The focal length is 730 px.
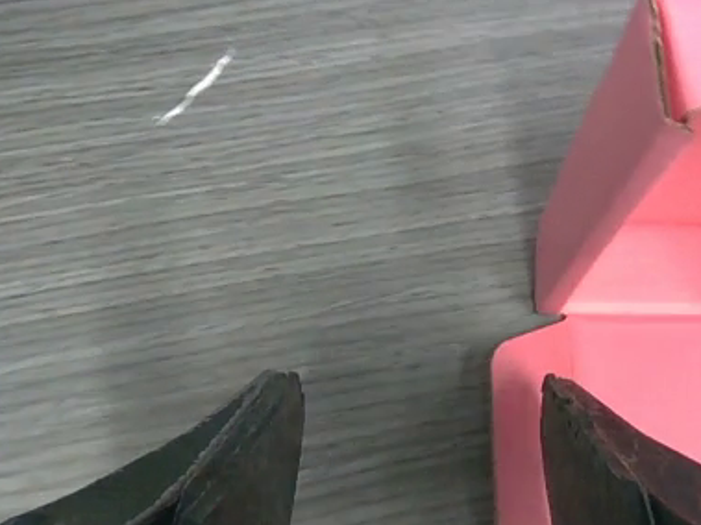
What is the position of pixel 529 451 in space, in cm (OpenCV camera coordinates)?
(4.0, 4.3, 15.8)

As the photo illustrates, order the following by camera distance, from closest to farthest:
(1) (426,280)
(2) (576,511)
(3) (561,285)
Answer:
(2) (576,511)
(3) (561,285)
(1) (426,280)

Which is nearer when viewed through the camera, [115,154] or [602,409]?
[602,409]

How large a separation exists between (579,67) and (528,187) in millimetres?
35

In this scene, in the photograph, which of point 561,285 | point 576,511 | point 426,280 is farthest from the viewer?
point 426,280

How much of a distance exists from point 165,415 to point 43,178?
6.4 cm

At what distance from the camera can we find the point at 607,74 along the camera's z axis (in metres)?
0.12

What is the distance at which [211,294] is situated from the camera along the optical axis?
174 mm

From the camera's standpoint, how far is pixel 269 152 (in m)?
0.18

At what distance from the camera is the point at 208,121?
0.603ft

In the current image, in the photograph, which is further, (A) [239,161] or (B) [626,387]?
(A) [239,161]

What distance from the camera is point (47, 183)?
18.2 cm

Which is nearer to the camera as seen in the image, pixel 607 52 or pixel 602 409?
pixel 602 409

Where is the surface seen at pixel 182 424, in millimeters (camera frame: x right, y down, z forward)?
(-38, 37, 168)

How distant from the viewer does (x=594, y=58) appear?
0.18m

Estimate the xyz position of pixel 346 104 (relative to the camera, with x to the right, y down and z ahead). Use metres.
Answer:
(0.000, -0.039, 0.183)

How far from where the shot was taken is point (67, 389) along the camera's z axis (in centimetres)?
17.1

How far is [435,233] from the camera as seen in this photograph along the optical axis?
0.17 m

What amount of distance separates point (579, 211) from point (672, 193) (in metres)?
0.04

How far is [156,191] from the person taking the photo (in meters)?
0.18

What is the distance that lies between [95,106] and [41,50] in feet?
0.07

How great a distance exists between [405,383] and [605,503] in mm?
78

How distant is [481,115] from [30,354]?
0.394ft
